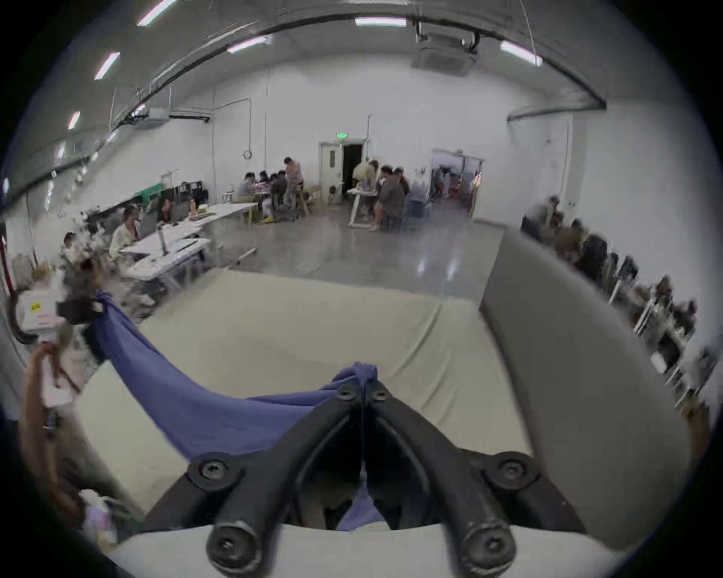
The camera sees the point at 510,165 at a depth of 193.9 inches.
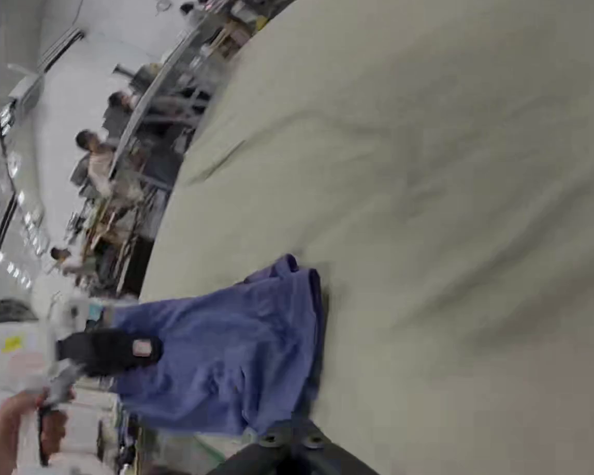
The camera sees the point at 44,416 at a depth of 8.2 inches.
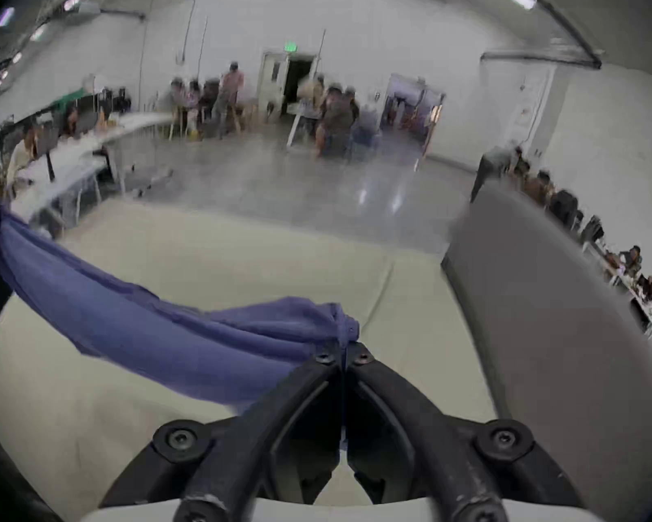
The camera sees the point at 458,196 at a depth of 149.4 inches.
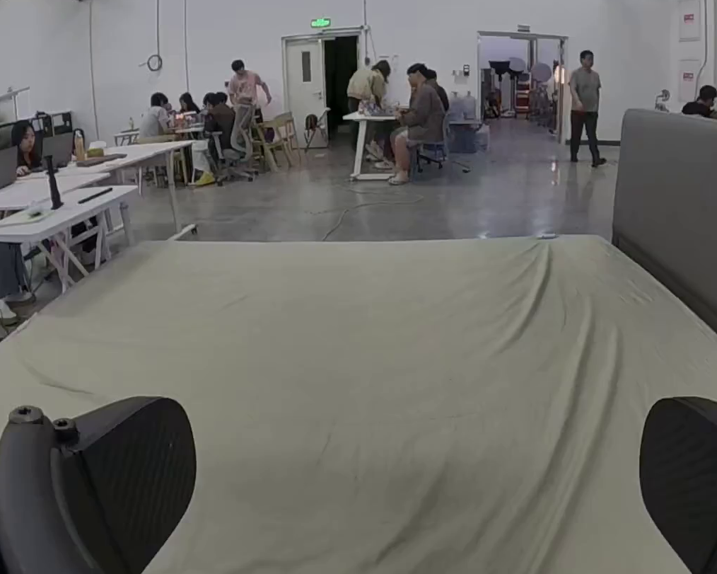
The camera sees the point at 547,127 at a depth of 265.9 inches.
